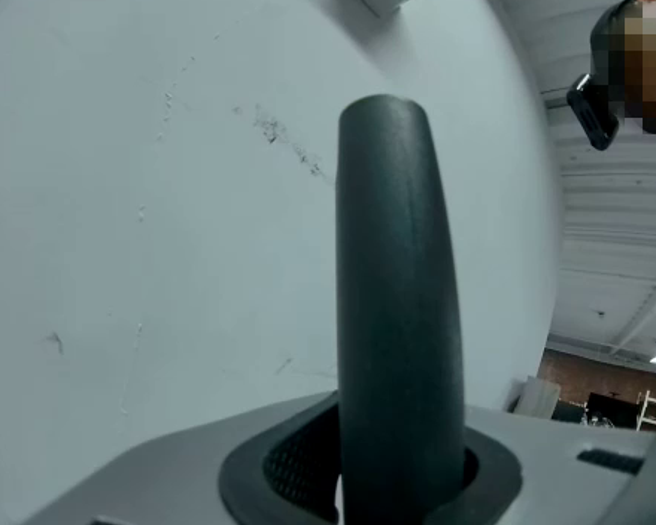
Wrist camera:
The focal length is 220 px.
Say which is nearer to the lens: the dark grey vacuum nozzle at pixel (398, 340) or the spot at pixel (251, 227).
dark grey vacuum nozzle at pixel (398, 340)
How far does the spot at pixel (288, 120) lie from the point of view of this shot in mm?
164
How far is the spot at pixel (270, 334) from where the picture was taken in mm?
166
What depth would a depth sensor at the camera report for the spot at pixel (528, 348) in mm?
729
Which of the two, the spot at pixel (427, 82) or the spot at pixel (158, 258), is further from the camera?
spot at pixel (427, 82)
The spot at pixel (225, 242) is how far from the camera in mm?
149
